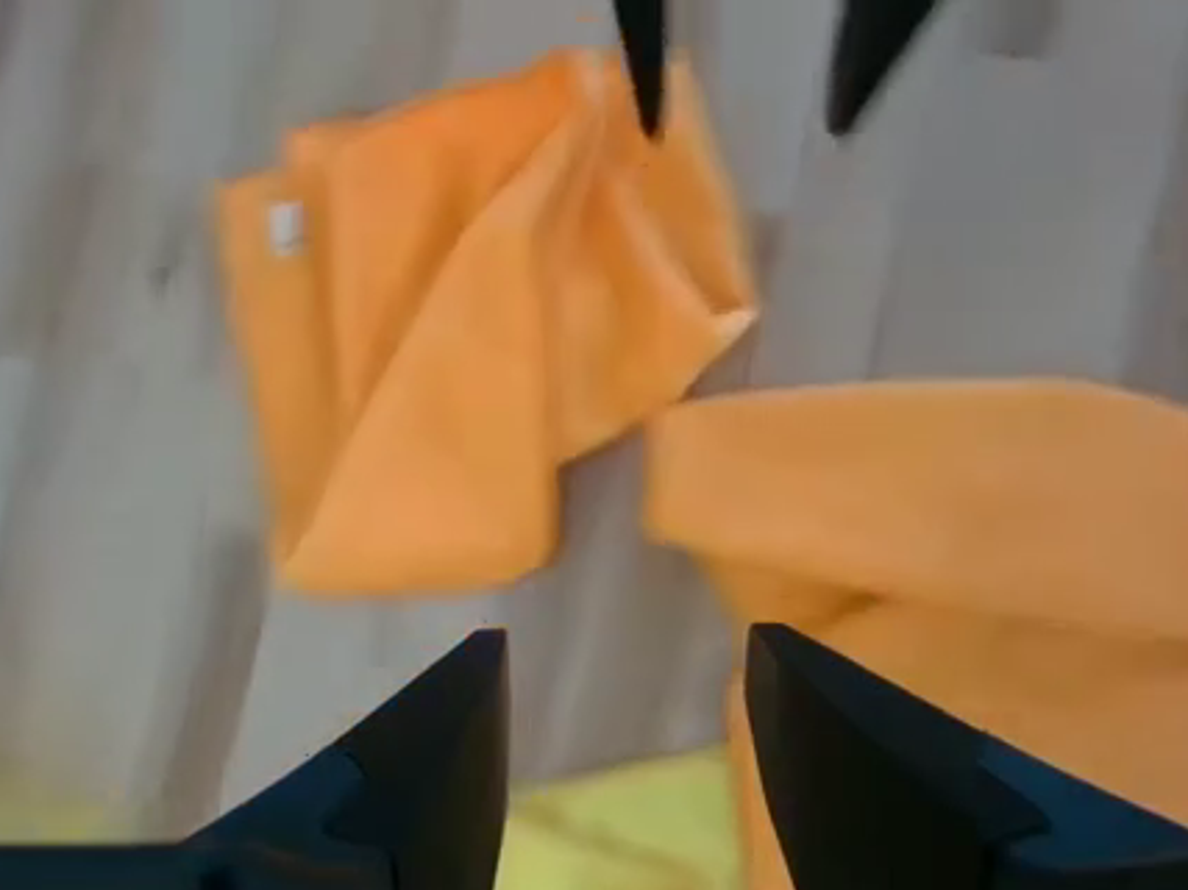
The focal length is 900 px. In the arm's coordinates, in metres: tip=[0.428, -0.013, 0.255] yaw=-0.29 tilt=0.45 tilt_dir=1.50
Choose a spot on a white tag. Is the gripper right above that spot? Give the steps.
White tag: at (287, 212)
Where the gripper would land: (634, 617)
Error right in the image ≈ -0.144 m
Error up in the image ≈ 0.171 m
Image right, in the arm's axes = (cos(yaw), sin(yaw)) = (cos(-0.29), sin(-0.29)) = (0.958, -0.286)
Image up, in the arm's axes = (-sin(yaw), cos(yaw)) = (0.286, 0.958)
Move = error right × image right + error up × image up = -0.144 × (0.958, -0.286) + 0.171 × (0.286, 0.958) = (-0.089, 0.205) m
Goal = tip + move = (0.428, -0.013) + (-0.089, 0.205) = (0.339, 0.192) m
Distance to move = √((-0.089)² + 0.205²) = 0.223 m
Lined up (within 0.02 m)? 0.223 ≥ 0.02, so no
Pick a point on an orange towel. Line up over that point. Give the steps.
Orange towel: at (485, 268)
Where the gripper would land: (634, 617)
Error right in the image ≈ -0.057 m
Error up in the image ≈ 0.139 m
Image right, in the arm's axes = (cos(yaw), sin(yaw)) = (cos(-0.29), sin(-0.29)) = (0.958, -0.286)
Image up, in the arm's axes = (-sin(yaw), cos(yaw)) = (0.286, 0.958)
Move = error right × image right + error up × image up = -0.057 × (0.958, -0.286) + 0.139 × (0.286, 0.958) = (-0.015, 0.149) m
Goal = tip + move = (0.428, -0.013) + (-0.015, 0.149) = (0.413, 0.136) m
Distance to move = √((-0.015)² + 0.149²) = 0.150 m
Lined up before the move (within 0.02 m)? 0.150 ≥ 0.02, so no
